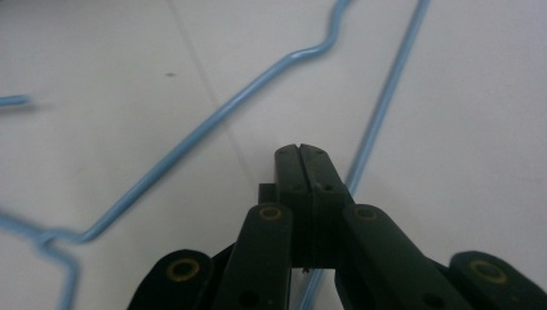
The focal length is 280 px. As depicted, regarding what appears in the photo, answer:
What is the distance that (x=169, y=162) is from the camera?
0.423 feet

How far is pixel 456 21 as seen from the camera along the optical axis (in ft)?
0.456

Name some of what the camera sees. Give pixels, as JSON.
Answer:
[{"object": "blue hanger", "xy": [213, 116]}]

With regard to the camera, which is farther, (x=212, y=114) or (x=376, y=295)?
(x=212, y=114)

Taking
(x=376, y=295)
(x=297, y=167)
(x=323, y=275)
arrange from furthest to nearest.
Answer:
(x=323, y=275) > (x=297, y=167) > (x=376, y=295)

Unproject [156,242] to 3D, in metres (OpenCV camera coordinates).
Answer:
(-0.051, 0.038, 0.123)

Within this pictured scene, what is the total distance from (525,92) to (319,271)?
0.412 feet

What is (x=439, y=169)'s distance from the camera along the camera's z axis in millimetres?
123

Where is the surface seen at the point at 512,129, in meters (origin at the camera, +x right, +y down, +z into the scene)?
(0.108, -0.011, 0.126)

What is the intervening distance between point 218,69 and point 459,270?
4.90 inches

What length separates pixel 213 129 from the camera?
0.434 feet

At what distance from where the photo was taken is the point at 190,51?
0.467 feet

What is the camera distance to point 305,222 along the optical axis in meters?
0.075

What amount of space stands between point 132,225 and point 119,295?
0.029 m

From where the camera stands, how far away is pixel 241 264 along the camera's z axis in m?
0.054

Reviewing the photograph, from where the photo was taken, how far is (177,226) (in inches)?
4.86

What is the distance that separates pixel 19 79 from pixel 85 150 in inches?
2.19

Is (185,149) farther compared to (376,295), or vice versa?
(185,149)
